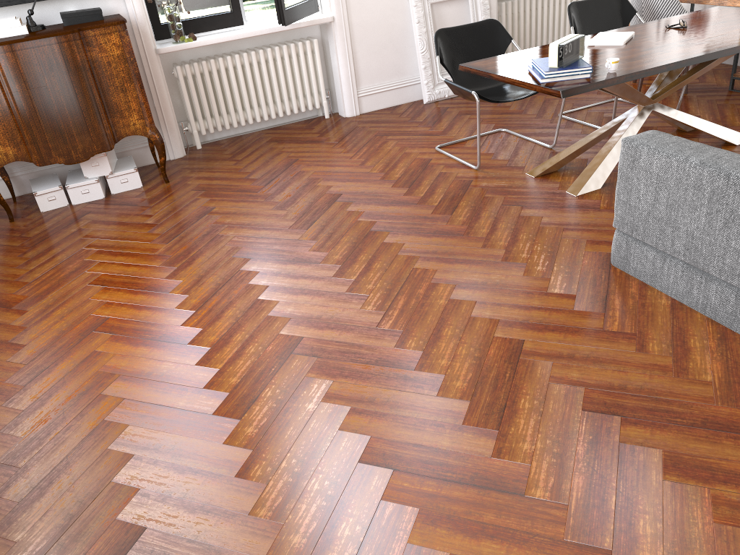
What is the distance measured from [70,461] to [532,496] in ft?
5.56

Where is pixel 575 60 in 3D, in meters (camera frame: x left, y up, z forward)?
(-1.13, 1.27, 3.51)

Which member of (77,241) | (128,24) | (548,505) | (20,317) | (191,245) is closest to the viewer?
(548,505)

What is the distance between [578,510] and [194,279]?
7.94ft

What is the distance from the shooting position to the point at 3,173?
4.98 metres

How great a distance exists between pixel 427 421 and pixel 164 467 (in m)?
0.98

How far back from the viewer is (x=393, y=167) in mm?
4775

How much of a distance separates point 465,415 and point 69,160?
367cm

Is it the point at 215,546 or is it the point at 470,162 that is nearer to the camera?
the point at 215,546

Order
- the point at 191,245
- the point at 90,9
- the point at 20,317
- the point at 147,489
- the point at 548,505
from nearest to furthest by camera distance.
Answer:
the point at 548,505 → the point at 147,489 → the point at 20,317 → the point at 191,245 → the point at 90,9

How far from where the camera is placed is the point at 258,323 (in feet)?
10.2

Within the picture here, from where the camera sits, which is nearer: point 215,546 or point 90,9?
point 215,546

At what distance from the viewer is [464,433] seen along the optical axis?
7.57ft

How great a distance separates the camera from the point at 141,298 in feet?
11.4

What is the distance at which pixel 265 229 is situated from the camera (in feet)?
13.3

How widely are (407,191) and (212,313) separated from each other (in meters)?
1.70

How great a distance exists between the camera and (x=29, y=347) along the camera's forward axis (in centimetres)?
317

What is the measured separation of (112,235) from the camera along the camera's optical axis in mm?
4270

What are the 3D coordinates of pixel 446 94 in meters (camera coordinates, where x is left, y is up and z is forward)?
(-0.74, 1.91, 6.20)

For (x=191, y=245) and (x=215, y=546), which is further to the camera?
(x=191, y=245)

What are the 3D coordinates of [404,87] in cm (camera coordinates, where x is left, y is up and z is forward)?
(-33, 198, 621)

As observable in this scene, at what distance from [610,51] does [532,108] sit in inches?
69.9

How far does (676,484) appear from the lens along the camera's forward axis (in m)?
2.01
